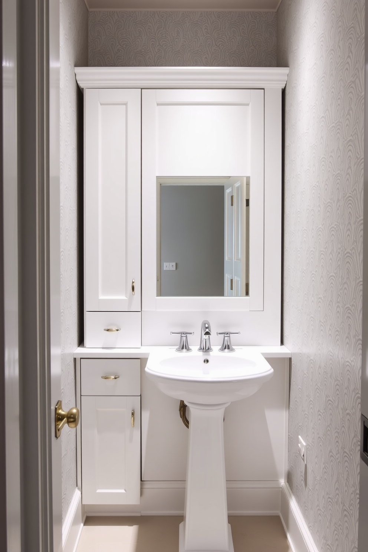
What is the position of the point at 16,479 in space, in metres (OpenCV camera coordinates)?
(-0.24, 0.30, 0.61)

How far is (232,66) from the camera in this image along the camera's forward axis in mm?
2295

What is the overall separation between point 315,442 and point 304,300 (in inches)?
21.6

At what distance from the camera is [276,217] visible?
208 centimetres

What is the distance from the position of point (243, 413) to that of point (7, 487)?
5.32 feet

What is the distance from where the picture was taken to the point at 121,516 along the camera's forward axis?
2.06 metres

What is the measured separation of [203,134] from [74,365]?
1.29 meters

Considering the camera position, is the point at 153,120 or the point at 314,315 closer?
the point at 314,315

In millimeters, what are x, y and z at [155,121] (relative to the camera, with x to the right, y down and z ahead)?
(-138, -760, 2051)

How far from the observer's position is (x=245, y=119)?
2.07 meters

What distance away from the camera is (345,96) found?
1256 millimetres

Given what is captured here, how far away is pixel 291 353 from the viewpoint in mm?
1969

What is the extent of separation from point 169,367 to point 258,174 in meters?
1.03

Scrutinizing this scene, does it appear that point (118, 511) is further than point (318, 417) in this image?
Yes

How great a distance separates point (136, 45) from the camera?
2.27 metres

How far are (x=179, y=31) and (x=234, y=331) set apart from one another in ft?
5.38

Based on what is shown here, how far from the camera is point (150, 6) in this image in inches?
87.4

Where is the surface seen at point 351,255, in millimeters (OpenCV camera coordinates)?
(483, -61, 1207)

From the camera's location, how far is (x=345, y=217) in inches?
49.1

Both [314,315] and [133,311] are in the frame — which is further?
[133,311]

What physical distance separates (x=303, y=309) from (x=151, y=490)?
1172mm
